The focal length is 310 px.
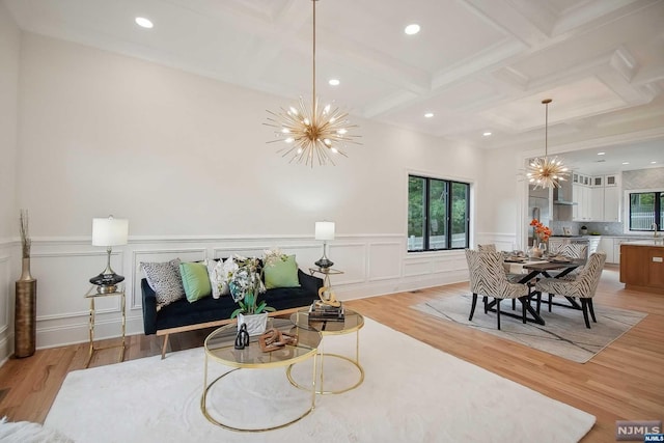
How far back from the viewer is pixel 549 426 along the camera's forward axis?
2.01 m

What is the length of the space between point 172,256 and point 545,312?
17.3 ft

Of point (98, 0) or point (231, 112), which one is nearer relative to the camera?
point (98, 0)

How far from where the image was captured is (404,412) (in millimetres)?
2139

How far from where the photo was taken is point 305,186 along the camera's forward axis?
4.82 m

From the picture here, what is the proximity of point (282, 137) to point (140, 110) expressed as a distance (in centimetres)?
179

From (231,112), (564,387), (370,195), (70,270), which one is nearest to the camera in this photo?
(564,387)

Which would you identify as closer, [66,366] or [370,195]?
[66,366]

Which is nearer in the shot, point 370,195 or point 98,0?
point 98,0

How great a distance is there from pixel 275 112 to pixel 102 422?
3.91 metres

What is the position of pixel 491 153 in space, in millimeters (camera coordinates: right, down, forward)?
(3821, -1643, 7391)

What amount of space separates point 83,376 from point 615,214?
13112 mm

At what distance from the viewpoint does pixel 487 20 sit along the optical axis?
9.33ft

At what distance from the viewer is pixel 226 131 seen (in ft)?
13.5

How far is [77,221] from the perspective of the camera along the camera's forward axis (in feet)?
10.8

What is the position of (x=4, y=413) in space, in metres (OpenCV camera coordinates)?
(-2.20, 1.29, 2.07)

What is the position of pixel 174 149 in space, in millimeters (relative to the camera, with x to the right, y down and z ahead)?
(-1933, -881, 3789)

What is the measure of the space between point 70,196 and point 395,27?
12.5 ft

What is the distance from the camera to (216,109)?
4062 mm

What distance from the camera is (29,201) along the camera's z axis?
308cm

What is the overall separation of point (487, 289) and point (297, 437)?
3.17 metres

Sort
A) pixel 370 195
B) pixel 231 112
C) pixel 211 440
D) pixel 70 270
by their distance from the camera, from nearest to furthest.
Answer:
1. pixel 211 440
2. pixel 70 270
3. pixel 231 112
4. pixel 370 195

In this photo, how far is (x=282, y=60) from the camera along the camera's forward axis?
146 inches
